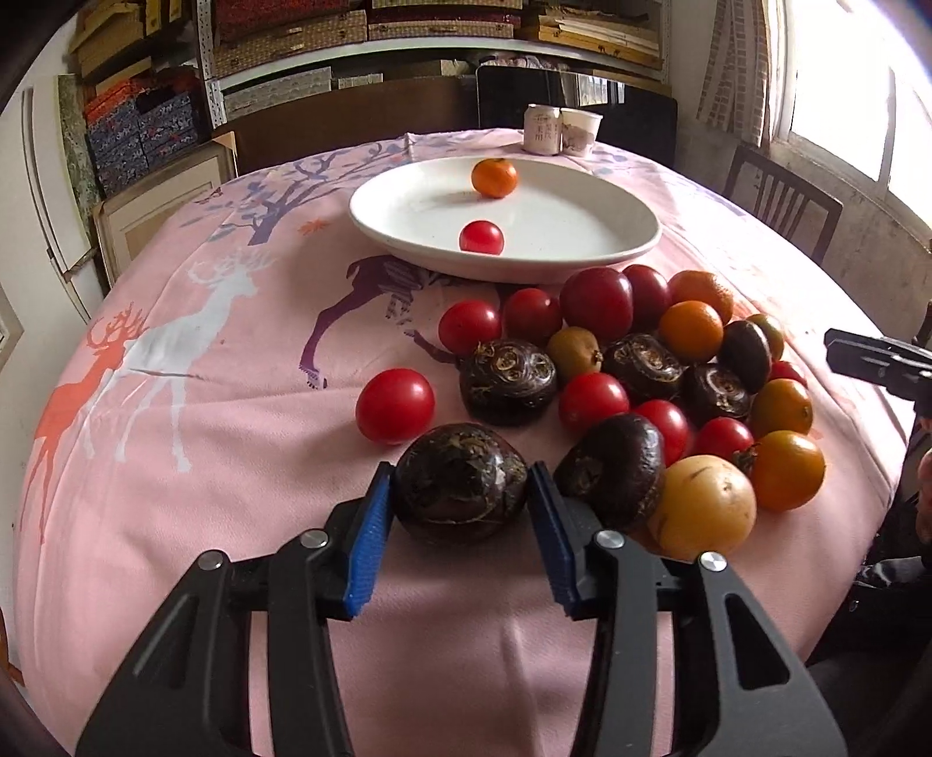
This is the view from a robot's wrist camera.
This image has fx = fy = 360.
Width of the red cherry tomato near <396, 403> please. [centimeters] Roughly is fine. Approx. 3cm
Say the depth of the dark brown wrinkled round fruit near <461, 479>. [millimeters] Approx. 100mm
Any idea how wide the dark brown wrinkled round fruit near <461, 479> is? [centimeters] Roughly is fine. Approx. 4cm
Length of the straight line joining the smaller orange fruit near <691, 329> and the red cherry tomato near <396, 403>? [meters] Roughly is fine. Approx. 0.15m
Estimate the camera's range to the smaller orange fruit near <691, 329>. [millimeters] Approx. 153mm
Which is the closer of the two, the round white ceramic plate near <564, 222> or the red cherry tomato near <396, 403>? The red cherry tomato
